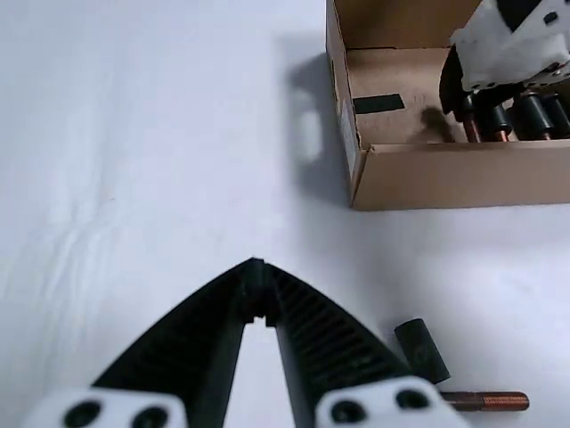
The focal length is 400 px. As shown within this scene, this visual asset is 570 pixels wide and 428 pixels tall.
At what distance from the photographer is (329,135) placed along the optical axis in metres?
0.335

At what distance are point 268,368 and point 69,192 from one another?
19.8 cm

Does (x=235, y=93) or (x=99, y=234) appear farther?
(x=235, y=93)

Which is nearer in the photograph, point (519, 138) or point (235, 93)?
point (519, 138)

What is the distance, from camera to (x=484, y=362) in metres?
0.231

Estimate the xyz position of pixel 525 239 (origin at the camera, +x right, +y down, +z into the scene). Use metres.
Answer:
(0.165, 0.017, 0.278)

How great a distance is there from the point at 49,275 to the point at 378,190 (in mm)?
222

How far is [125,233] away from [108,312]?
2.27 inches

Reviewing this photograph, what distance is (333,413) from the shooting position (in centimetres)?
7.4

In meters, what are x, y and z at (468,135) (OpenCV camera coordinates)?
(0.144, -0.062, 0.320)

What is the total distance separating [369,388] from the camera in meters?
0.079

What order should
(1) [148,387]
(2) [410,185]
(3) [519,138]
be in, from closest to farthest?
(1) [148,387] < (2) [410,185] < (3) [519,138]

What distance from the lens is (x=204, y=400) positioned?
8.2cm

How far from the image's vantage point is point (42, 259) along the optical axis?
26.8cm

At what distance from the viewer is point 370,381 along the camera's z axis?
3.25 inches

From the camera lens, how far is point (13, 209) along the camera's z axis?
0.292 metres

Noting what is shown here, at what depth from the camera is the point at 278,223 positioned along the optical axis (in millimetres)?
285

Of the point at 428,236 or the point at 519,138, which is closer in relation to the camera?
the point at 428,236

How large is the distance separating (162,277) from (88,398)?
19.2 centimetres

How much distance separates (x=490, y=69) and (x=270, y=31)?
0.835 feet

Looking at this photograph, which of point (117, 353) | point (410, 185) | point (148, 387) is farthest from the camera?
point (410, 185)

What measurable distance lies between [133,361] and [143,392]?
0.036 ft

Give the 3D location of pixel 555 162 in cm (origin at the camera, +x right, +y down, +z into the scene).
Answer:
(16.5, -3.2, 24.7)
